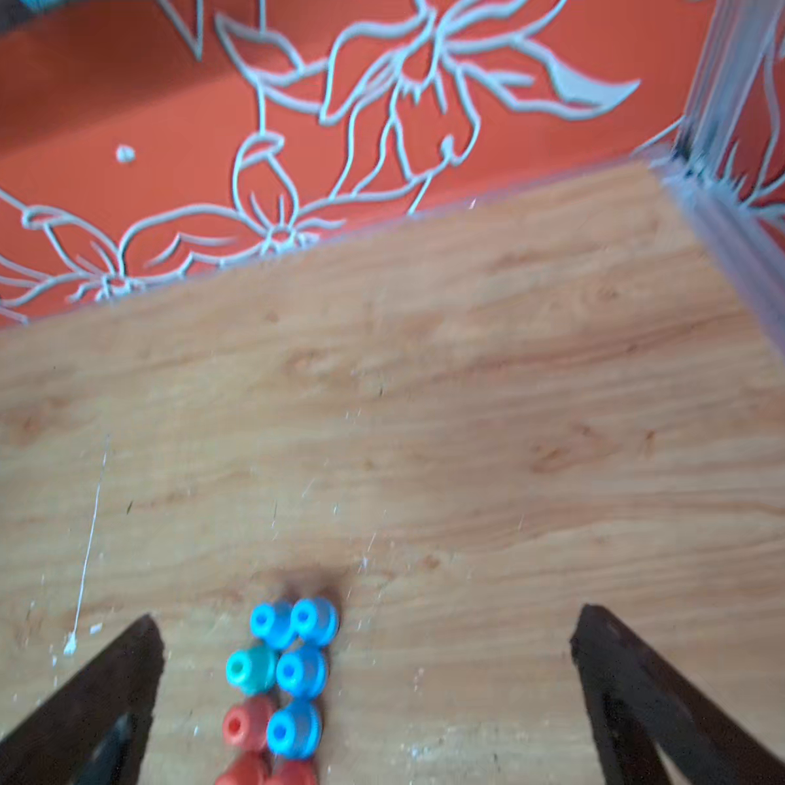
<question>Tell me how the hand must move, in its own frame, to be at the small blue plastic stamp seen at (x=293, y=734). A rough figure will do.</question>
<answer>4 centimetres to the left / 18 centimetres down / 7 centimetres forward.</answer>
<question>How far am I from the round blue plastic cap seen at (x=314, y=617), measured at the fingertips? A rough figure will do.</question>
<answer>Approx. 19 centimetres.</answer>
